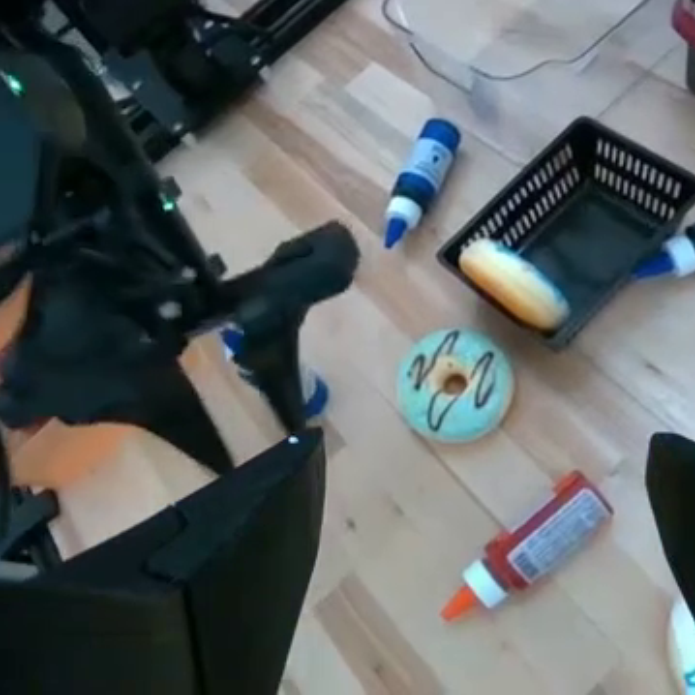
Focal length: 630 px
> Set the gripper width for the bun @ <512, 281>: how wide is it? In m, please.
0.035 metres.
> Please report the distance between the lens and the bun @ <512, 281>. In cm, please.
39.5 centimetres.
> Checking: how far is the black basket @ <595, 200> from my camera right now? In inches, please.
19.3 inches.
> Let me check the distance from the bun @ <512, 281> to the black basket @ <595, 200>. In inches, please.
5.7 inches.
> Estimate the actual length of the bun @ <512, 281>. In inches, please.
3.2 inches.
